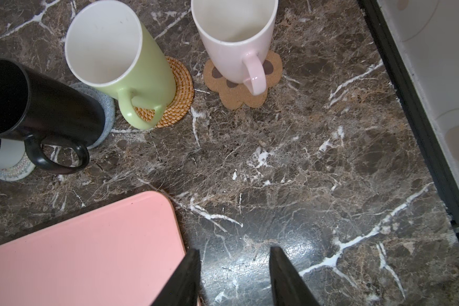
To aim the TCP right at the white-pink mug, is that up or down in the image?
up
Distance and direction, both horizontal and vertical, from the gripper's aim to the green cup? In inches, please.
left 5.9 inches; up 3.7 inches
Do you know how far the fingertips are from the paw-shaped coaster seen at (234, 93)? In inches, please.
roughly 8.6 inches
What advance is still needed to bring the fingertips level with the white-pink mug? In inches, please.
roughly 4.8 inches
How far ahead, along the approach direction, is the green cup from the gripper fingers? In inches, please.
roughly 7.3 inches
